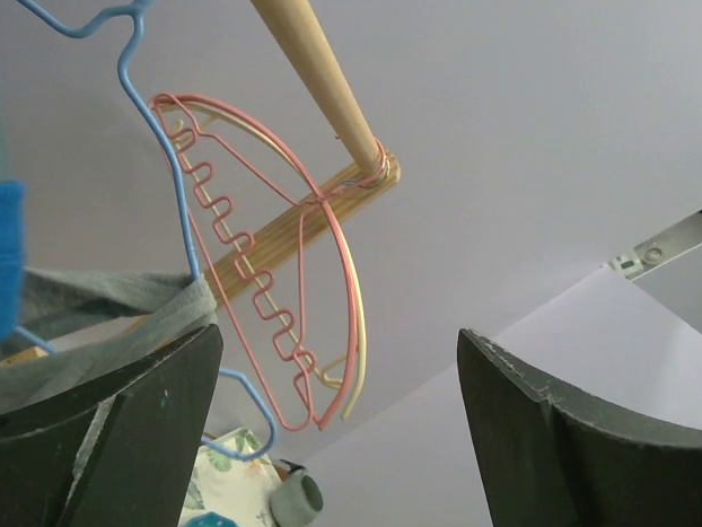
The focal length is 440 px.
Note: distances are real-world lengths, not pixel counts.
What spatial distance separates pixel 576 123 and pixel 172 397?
822mm

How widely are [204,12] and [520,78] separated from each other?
18.08 inches

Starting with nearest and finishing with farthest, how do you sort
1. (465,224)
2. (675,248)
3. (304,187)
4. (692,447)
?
(692,447) → (304,187) → (465,224) → (675,248)

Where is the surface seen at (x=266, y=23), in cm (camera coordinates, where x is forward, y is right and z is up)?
(24.8, -4.7, 13.6)

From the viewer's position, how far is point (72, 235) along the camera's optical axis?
0.61 m

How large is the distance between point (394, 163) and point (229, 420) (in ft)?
2.39

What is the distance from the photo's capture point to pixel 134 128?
0.56m

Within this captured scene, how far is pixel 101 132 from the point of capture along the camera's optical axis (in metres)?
0.55

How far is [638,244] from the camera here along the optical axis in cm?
101.5

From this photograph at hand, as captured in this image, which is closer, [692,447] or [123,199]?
[692,447]

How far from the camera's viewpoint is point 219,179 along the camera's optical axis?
2.073 ft

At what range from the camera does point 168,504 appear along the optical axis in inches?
4.29

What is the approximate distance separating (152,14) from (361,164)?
0.30 metres

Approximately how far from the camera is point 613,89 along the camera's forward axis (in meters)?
0.73

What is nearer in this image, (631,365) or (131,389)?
(131,389)

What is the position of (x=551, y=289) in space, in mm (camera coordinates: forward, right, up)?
(1017, 470, -61)

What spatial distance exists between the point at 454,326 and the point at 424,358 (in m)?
0.11

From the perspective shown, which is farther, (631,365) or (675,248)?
(675,248)

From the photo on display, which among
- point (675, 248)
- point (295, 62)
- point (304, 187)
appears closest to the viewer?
point (295, 62)

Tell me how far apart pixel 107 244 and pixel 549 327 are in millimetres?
915

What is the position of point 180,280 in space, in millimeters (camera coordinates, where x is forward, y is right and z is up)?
(228, -88, -9)

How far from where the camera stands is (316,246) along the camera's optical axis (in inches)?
29.64

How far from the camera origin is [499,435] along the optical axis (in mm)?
103
